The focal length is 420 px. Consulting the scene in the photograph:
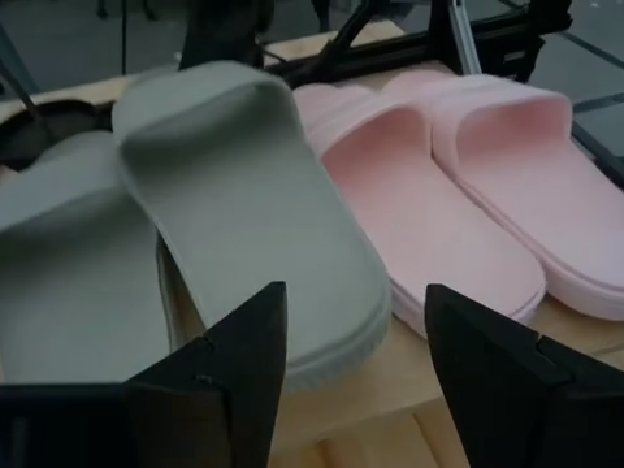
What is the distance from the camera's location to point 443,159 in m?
0.28

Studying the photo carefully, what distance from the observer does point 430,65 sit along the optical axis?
76.2 cm

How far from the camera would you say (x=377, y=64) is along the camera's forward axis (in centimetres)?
74.2

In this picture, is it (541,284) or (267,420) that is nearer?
(267,420)

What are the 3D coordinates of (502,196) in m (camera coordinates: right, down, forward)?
(0.116, -0.023, 0.255)

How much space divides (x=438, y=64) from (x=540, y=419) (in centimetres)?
80.4

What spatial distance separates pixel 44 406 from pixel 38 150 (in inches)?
21.15

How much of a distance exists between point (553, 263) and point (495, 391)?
17.4 cm

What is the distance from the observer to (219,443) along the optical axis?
0.191ft

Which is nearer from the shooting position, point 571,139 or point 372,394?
point 372,394

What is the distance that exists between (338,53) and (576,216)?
0.57m

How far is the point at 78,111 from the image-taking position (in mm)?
531

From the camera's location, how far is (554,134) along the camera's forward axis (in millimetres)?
282

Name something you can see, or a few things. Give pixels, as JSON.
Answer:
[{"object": "grey slides", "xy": [238, 195]}]

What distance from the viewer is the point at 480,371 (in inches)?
3.02

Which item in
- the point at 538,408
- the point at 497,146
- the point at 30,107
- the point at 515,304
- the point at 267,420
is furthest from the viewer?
the point at 30,107

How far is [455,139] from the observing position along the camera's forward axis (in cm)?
27.2

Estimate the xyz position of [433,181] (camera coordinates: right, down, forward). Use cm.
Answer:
(7.8, -3.4, 26.9)
